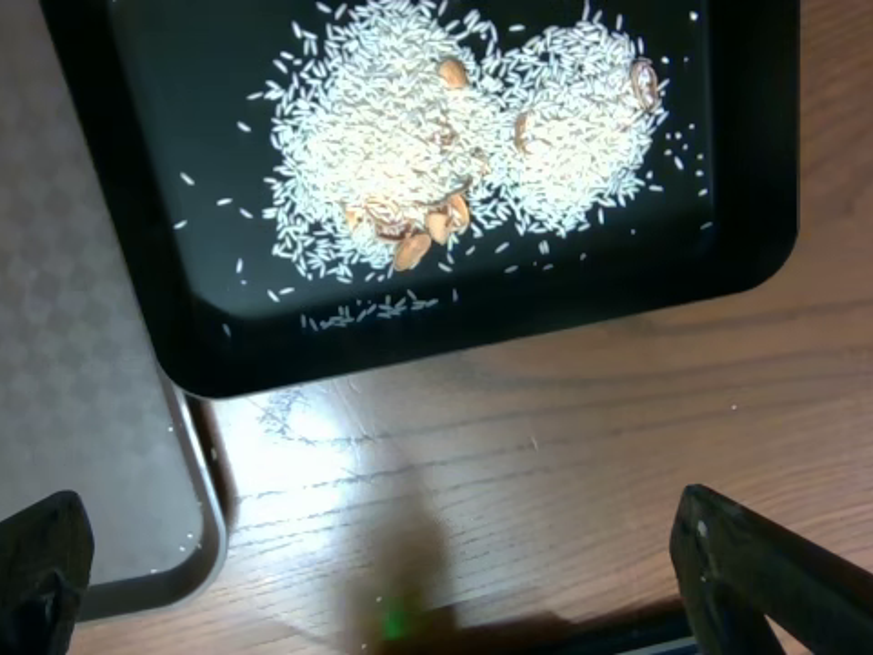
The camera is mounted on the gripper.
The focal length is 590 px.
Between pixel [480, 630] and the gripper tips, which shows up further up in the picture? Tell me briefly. In the picture, the gripper tips appear further up.
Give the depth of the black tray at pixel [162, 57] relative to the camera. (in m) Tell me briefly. Somewhere near 0.25 m.
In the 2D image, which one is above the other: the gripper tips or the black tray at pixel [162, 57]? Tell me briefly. In the 2D image, the black tray at pixel [162, 57] is above the gripper tips.
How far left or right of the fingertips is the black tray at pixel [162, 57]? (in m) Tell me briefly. About 0.09 m to the left.
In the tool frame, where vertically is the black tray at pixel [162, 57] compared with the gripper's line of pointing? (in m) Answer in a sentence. The black tray at pixel [162, 57] is 0.07 m up.
